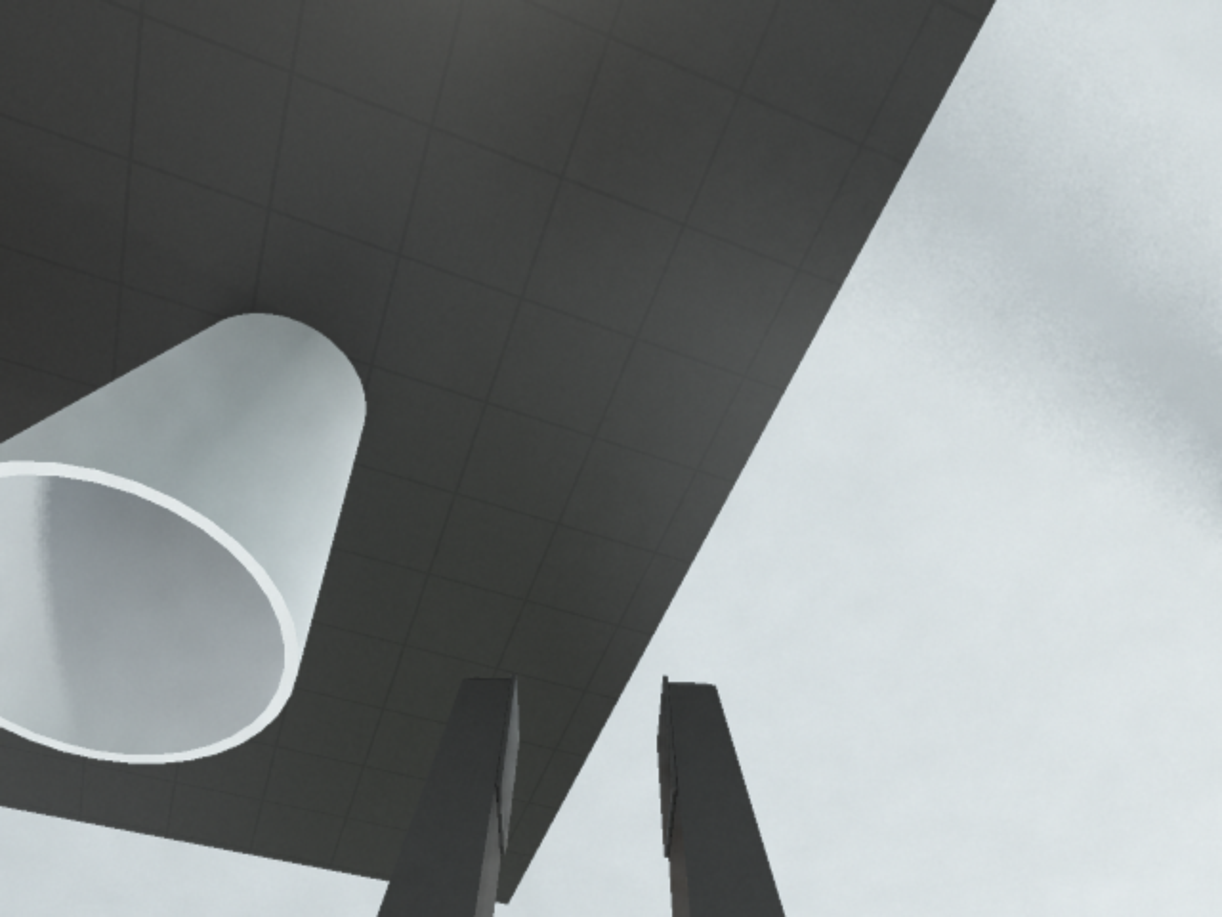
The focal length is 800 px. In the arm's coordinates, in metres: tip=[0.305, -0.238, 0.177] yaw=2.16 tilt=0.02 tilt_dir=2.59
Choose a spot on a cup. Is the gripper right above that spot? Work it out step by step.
Cup: pixel (147, 585)
Spot straight below the gripper: (589, 303)
Error right in the picture: about -0.125 m
Error up in the picture: about -0.063 m
Picture right, in the arm's axes = (cos(yaw), sin(yaw)) = (cos(2.16), sin(2.16)) = (-0.556, 0.831)
Picture up, in the arm's axes = (-sin(yaw), cos(yaw)) = (-0.831, -0.556)
Move = error right * picture right + error up * picture up = -0.125 * (-0.556, 0.831) + (-0.063) * (-0.831, -0.556) = (0.122, -0.069) m
Target = tip + move = (0.305, -0.238) + (0.122, -0.069) = (0.427, -0.307) m
Length of the move = sqrt(0.122^2 + (-0.069)^2) = 0.140 m
Lined up (within 0.02 m)? 0.140 >= 0.02, so no
